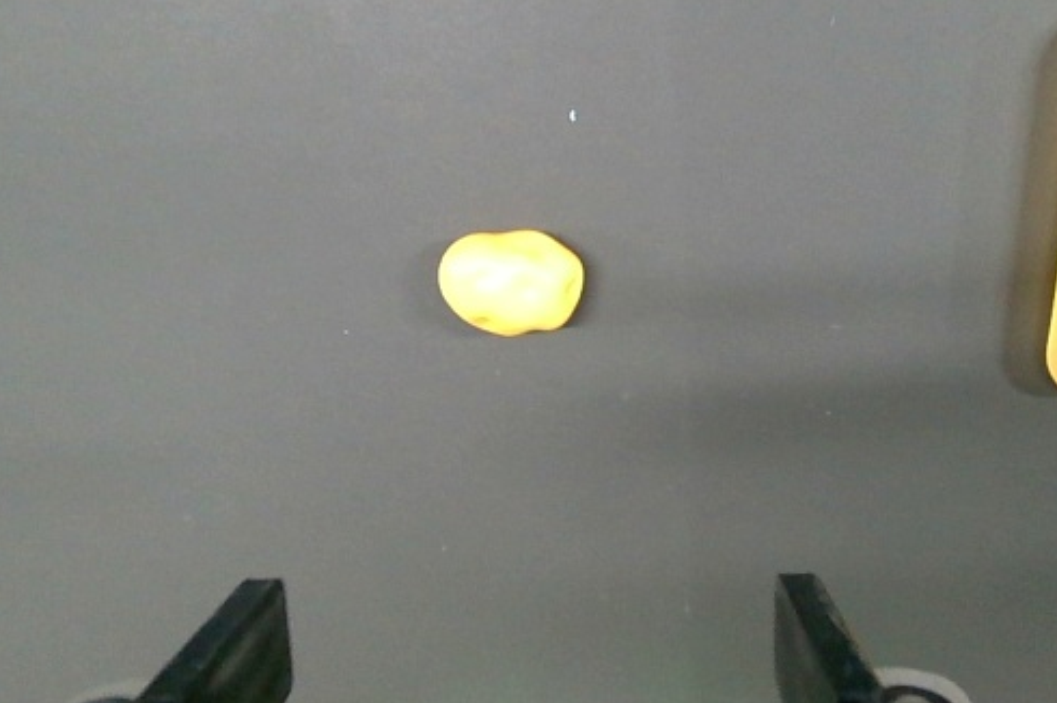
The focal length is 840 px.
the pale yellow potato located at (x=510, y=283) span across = 9.2 centimeters
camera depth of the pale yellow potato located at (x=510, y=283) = 52.5 centimeters
